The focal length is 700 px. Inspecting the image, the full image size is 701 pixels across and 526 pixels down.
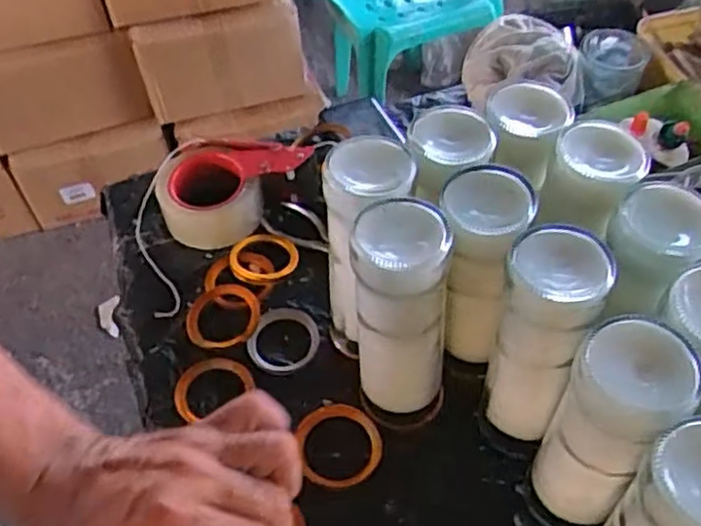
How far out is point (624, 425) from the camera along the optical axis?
15.93 inches

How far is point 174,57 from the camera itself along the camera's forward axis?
56.39 inches

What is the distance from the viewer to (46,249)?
63.50 inches

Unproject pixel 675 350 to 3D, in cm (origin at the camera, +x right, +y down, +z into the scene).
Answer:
(18.6, 5.0, 40.2)

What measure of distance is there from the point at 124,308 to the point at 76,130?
93.7 centimetres

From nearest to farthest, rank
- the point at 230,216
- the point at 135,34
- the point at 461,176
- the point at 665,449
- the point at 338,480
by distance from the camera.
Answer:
the point at 665,449
the point at 461,176
the point at 338,480
the point at 230,216
the point at 135,34

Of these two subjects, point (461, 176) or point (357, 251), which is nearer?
point (357, 251)

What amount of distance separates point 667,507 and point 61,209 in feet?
4.88

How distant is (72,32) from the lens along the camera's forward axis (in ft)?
4.42

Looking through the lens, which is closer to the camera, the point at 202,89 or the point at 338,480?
the point at 338,480

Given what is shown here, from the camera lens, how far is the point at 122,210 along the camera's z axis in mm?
767

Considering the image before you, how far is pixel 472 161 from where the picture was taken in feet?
1.72

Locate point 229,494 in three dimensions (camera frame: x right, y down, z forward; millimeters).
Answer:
(-58, 110, 336)

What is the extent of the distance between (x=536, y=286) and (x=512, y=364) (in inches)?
3.50

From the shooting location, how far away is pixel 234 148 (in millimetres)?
753

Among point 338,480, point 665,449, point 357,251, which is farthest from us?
point 338,480

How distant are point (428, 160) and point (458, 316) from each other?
0.13 metres

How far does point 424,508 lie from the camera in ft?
1.83

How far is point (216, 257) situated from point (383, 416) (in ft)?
0.80

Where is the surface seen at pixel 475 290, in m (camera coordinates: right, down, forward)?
(0.094, 0.021, 0.531)

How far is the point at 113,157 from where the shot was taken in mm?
1545

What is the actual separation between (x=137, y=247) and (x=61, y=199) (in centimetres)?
95.1
